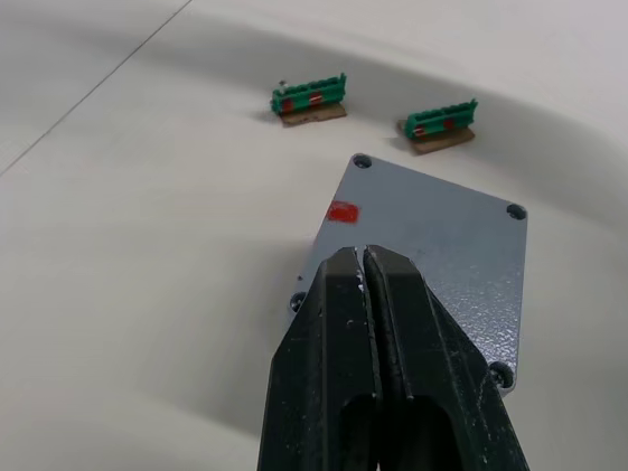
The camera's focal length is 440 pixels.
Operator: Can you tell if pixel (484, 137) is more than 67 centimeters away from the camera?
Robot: No
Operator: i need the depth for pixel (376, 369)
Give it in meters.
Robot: 0.061 meters
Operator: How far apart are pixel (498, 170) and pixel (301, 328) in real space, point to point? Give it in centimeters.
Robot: 24.5 centimeters
